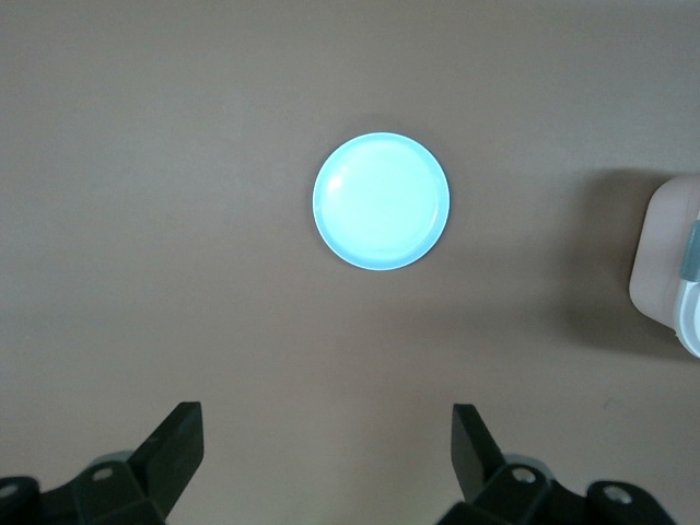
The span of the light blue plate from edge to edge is 18.4 cm.
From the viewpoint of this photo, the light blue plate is 58.3 cm away.
